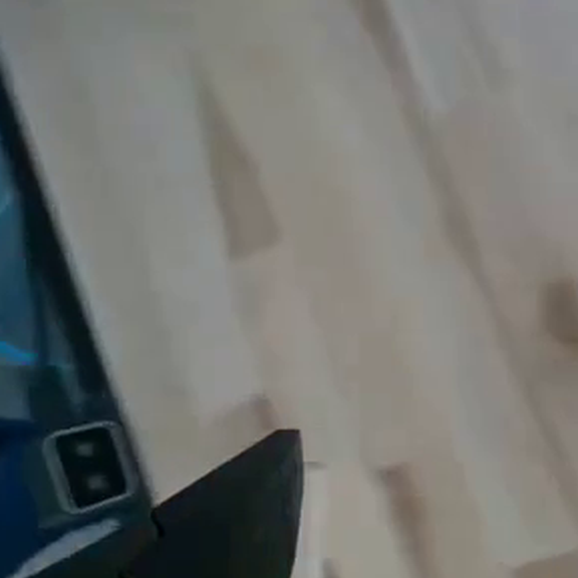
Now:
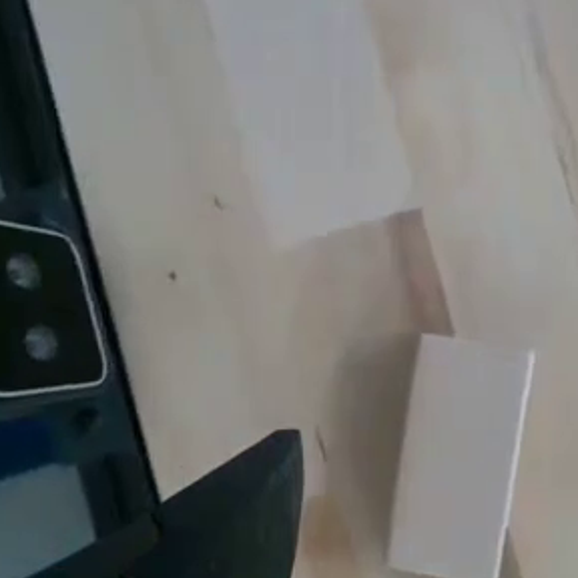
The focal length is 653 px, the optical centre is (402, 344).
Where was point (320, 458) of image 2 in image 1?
hidden
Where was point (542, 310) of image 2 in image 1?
[329, 443]
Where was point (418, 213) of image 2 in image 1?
[263, 394]
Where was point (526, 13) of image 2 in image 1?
[304, 287]
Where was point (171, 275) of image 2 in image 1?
[160, 433]
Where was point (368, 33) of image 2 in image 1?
[232, 303]
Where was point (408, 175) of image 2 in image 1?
[259, 376]
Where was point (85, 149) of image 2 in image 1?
[115, 371]
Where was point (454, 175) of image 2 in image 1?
[280, 375]
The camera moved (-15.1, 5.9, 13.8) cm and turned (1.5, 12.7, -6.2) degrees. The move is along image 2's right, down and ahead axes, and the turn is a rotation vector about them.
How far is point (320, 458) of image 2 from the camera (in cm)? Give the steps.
Match in image 1: hidden, so can't triangulate
Estimated depth ~ 18.0 cm
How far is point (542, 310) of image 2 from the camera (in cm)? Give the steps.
Match in image 1: (329, 443)
Lens distortion: small
With the camera's turn undone = (329, 443) rotated by (-1.5, -12.7, 6.2) degrees = (164, 449)
Disparity in x = 164 - 542 = -378 px
Pixels from centre = 164 - 402 = -238 px
Depth = (focal length * move right - pixels from centre * move ahead) / disparity = (653 * (-15.1) - (-238) * 13.8) / (-378) = (-9860.3 - (-3284.4)) / (-378) = -6575.9 / (-378) = 17.4 cm
